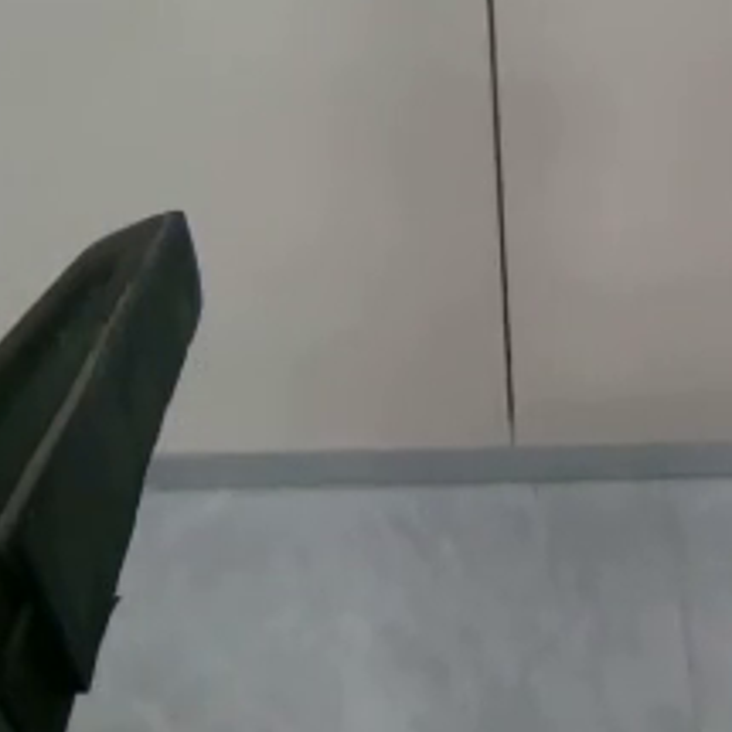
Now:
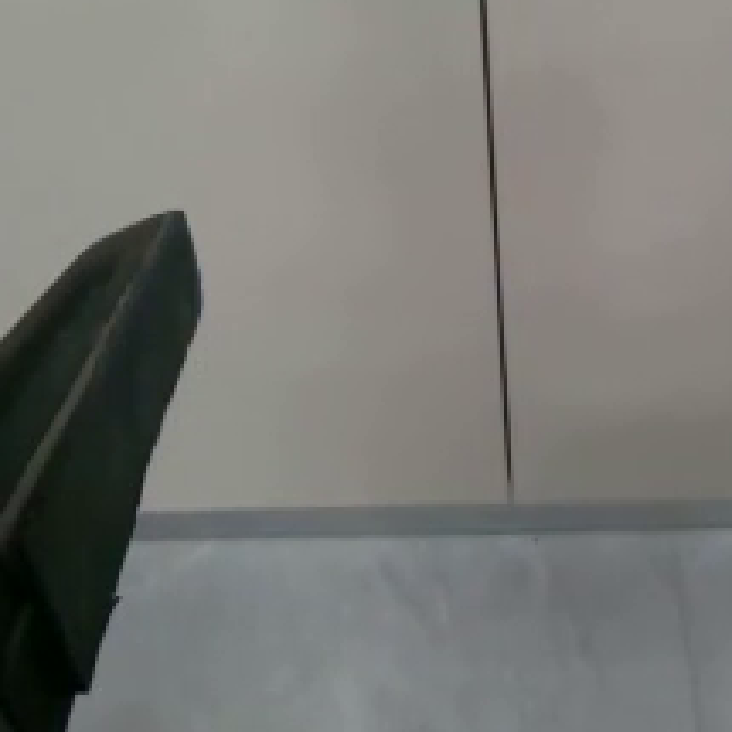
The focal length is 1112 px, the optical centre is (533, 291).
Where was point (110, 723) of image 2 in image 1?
[133, 656]
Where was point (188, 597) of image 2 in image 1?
[206, 540]
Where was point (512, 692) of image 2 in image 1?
[515, 630]
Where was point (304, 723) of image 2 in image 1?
[318, 658]
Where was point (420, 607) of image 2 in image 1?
[427, 552]
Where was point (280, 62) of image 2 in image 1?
[302, 12]
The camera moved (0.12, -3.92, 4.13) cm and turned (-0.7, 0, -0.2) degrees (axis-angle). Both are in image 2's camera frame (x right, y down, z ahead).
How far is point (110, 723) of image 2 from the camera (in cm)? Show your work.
In image 1: (133, 656)
Lens distortion: small
Without the rotation = (133, 656) rotated by (0.7, 0, 0.2) degrees = (133, 640)
Parallax in y = 640 − 723 = -83 px
Pixels from centre = 640 − 291 = 349 px
Depth = (focal length × move down − pixels from centre × move ahead) / parallax = (1112 × (-3.92) − 349 × 4.13) / (-83) = (-4359.04 − 1441.37) / (-83) = -5800.41 / (-83) = 69.9 cm
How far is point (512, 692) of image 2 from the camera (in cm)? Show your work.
In image 1: (515, 630)
Lens distortion: small
Without the rotation = (515, 630) rotated by (0.7, 0, 0.2) degrees = (514, 615)
Parallax in y = 615 − 692 = -77 px
Pixels from centre = 615 − 291 = 324 px
Depth = (focal length × move down − pixels from centre × move ahead) / parallax = (1112 × (-3.92) − 324 × 4.13) / (-77) = (-4359.04 − 1338.12) / (-77) = -5697.16 / (-77) = 74.0 cm
